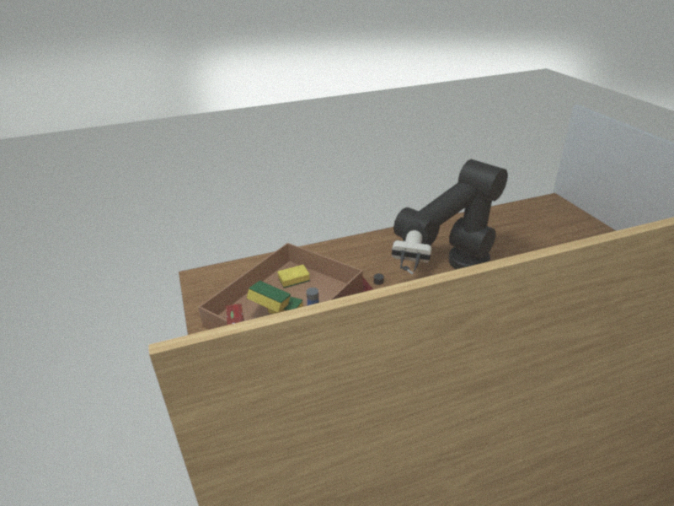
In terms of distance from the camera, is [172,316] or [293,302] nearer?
[293,302]

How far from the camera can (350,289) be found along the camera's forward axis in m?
1.511

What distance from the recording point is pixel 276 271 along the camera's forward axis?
5.487 feet

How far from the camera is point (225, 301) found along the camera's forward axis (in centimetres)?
150.0

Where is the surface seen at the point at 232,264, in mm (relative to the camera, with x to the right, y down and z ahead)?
(-361, 39, 1718)

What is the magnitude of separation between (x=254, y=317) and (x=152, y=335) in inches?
48.78

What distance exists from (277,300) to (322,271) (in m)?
0.282

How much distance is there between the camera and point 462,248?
5.330ft

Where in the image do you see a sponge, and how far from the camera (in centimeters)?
(269, 296), 140.6 centimeters

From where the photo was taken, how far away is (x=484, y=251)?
1.610m

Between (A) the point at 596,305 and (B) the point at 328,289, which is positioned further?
(B) the point at 328,289

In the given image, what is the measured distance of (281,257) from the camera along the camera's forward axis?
167.6 cm

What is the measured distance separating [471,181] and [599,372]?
65.9 centimetres

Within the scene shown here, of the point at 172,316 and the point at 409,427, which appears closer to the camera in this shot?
the point at 409,427

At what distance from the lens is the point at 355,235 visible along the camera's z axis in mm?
1853

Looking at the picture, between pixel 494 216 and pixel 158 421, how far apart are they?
1591 mm

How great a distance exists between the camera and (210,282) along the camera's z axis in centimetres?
163.7

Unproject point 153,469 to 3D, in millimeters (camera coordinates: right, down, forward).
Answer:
(-690, 814, 1879)
